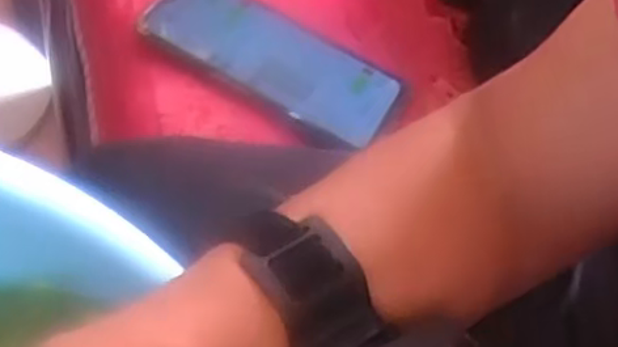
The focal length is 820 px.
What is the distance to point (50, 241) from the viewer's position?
33.5 centimetres

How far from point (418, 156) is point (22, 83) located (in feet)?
2.718

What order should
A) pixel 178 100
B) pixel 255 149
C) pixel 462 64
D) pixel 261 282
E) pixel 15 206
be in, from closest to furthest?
1. pixel 261 282
2. pixel 15 206
3. pixel 255 149
4. pixel 178 100
5. pixel 462 64

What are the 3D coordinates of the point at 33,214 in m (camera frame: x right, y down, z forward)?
(-0.114, 0.017, 0.328)

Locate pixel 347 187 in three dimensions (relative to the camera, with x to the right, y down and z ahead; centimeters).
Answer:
(1.5, 0.6, 33.0)

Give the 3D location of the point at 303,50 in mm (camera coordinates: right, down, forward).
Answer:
(-5, -77, 522)

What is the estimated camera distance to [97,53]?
0.532 metres

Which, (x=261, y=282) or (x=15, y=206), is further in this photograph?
(x=15, y=206)

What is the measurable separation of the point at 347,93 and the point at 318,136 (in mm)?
39

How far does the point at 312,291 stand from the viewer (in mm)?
294

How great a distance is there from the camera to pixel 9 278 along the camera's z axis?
34.4 centimetres

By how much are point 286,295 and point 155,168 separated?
13.8cm

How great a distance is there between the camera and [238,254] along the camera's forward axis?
305mm

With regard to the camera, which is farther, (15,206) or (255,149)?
(255,149)

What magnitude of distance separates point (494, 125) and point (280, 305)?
110mm

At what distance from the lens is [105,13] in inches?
21.17

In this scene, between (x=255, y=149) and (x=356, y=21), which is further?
(x=356, y=21)

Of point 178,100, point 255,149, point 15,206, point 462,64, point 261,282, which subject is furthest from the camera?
point 462,64

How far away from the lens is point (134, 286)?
348mm

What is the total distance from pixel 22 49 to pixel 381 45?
2.156ft

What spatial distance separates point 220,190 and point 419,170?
119mm

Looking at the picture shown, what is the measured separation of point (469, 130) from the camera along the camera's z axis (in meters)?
0.338

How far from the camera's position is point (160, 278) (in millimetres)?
345
